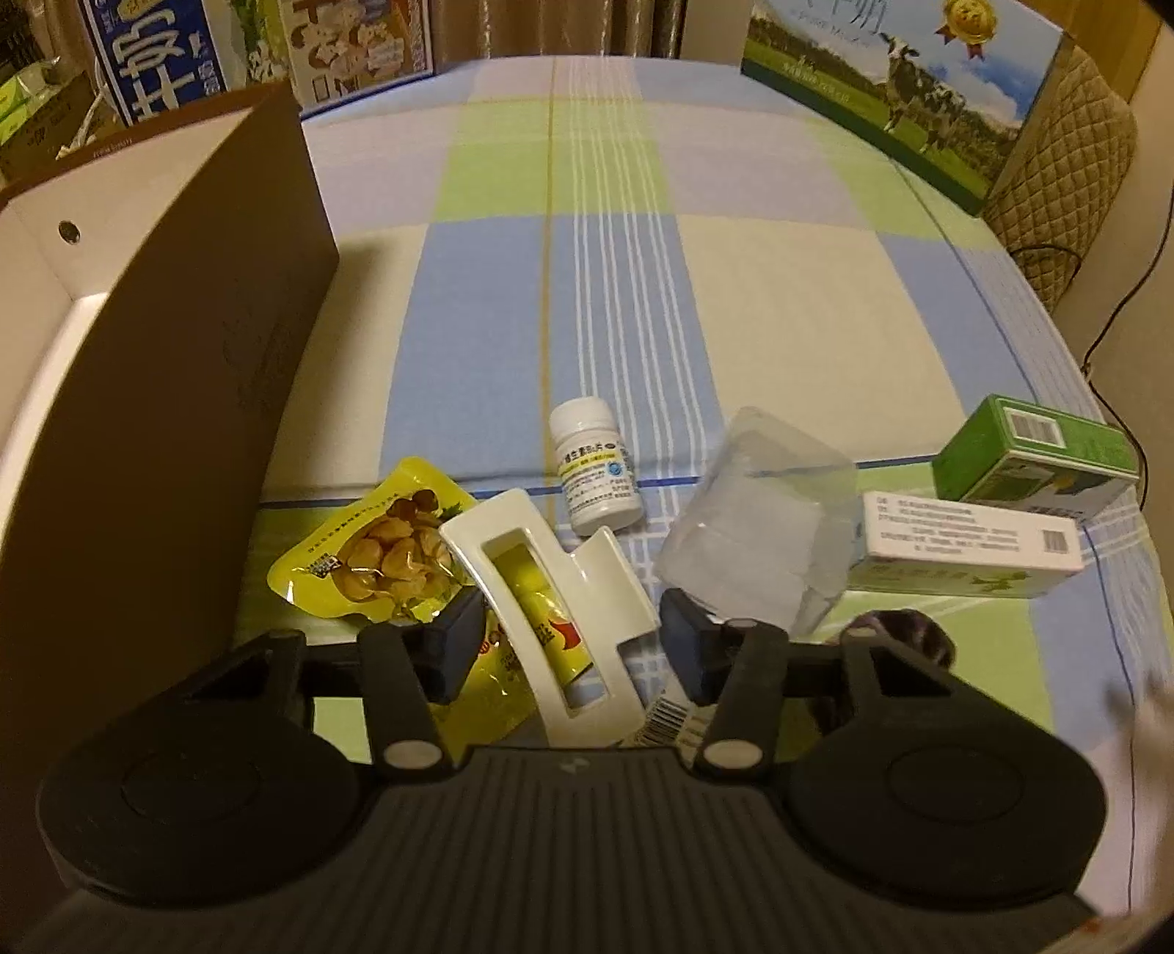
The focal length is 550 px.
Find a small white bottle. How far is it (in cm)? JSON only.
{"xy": [596, 475], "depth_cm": 19.0}
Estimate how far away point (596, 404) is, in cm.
20.2
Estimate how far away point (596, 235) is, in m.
0.284
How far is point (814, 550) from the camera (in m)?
0.202
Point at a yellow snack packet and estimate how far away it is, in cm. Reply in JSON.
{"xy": [381, 561], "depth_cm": 17.5}
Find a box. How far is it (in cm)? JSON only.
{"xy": [915, 544], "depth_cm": 16.4}
